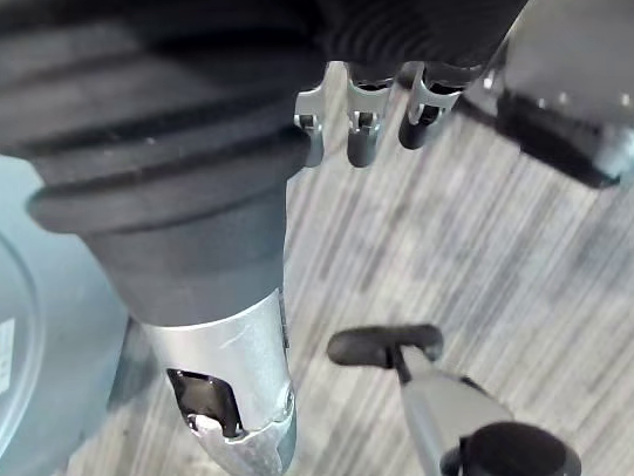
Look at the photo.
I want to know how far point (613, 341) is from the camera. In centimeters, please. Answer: 53.2 centimeters
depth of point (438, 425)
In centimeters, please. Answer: 35.5 centimeters
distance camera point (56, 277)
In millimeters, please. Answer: 379 millimeters
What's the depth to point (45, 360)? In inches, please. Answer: 16.0 inches
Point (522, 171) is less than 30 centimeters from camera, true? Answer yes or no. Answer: No
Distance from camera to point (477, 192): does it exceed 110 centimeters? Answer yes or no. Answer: No
